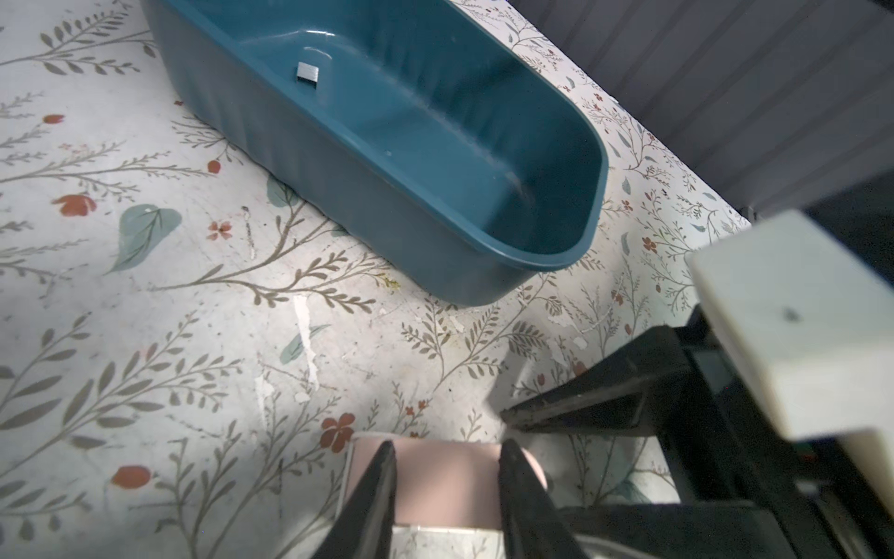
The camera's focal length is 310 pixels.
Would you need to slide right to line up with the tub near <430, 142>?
No.
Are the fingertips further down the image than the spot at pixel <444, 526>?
No.
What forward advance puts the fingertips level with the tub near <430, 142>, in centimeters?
~19.3 cm.
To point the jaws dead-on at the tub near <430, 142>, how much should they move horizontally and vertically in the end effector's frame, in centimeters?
Left 1.0 cm and up 6.8 cm.
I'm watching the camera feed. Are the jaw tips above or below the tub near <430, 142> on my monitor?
Below.
